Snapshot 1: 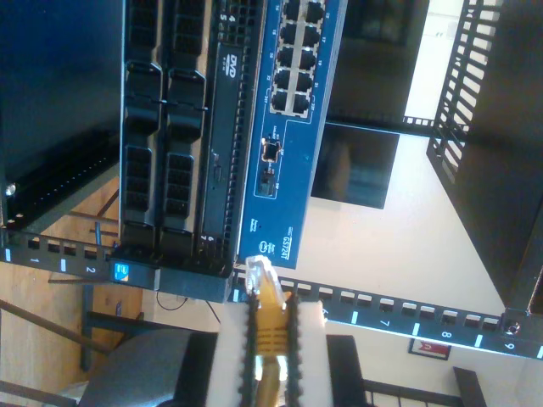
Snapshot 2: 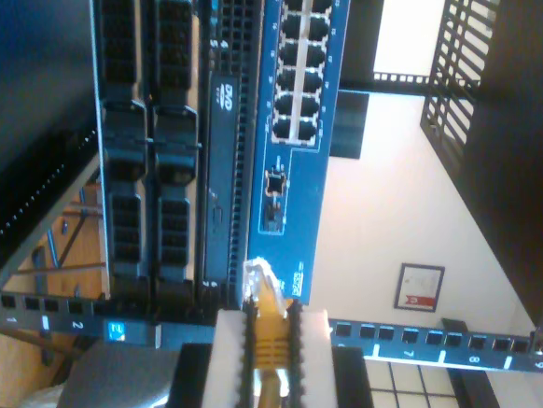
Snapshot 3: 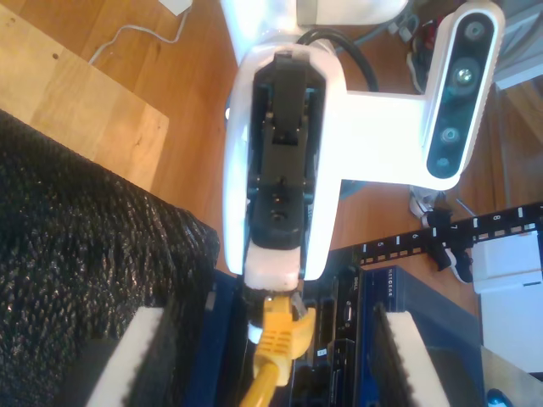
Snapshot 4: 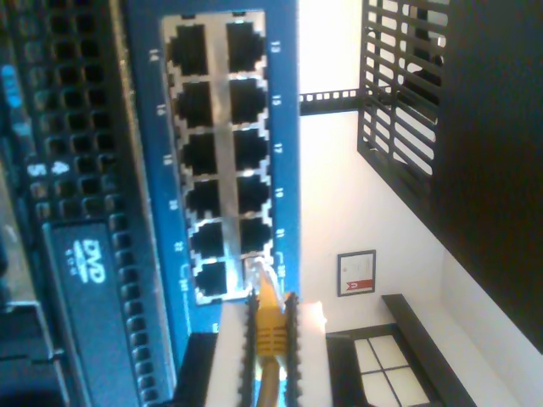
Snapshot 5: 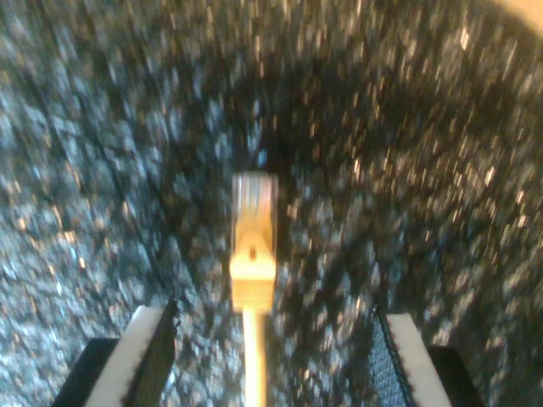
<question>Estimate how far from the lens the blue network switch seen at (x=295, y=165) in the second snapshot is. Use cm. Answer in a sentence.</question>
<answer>Seen from the camera, the blue network switch seen at (x=295, y=165) in the second snapshot lies at a depth of 33.4cm.</answer>
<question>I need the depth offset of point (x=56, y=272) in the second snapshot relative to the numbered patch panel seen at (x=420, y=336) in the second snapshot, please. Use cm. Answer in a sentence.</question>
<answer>The depth of point (x=56, y=272) in the second snapshot exceeds that of the numbered patch panel seen at (x=420, y=336) in the second snapshot by 176.5cm.</answer>
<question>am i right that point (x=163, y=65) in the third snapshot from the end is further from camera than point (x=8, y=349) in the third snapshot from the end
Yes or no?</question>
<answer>yes</answer>
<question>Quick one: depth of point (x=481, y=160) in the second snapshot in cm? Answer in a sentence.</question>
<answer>The distance from the camera to point (x=481, y=160) in the second snapshot is 49.9cm.</answer>
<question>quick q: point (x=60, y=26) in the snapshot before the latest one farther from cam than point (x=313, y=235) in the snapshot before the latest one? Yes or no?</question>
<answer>no</answer>
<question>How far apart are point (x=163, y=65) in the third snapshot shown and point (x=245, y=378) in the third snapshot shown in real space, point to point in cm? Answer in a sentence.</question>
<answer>The direct distance between point (x=163, y=65) in the third snapshot shown and point (x=245, y=378) in the third snapshot shown works out to 143.6cm.</answer>
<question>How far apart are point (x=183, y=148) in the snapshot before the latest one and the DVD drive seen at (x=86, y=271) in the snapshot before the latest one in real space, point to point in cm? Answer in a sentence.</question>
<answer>distance from point (x=183, y=148) in the snapshot before the latest one to the DVD drive seen at (x=86, y=271) in the snapshot before the latest one is roughly 4.2cm</answer>
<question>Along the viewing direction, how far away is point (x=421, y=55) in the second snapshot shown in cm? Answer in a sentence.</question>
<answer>The distance between the lens and point (x=421, y=55) in the second snapshot shown is 250.4cm.</answer>
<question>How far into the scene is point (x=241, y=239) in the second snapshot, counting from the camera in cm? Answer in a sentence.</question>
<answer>The estimated depth of point (x=241, y=239) in the second snapshot from the camera is 34.7cm.</answer>
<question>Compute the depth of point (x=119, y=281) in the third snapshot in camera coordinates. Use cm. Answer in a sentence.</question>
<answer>The z-distance from the camera to point (x=119, y=281) in the third snapshot is 54.9cm.</answer>
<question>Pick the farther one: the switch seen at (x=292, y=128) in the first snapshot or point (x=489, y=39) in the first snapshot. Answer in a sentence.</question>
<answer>Checking the switch seen at (x=292, y=128) in the first snapshot against point (x=489, y=39) in the first snapshot, the farther from the camera turns out to be point (x=489, y=39) in the first snapshot.</answer>
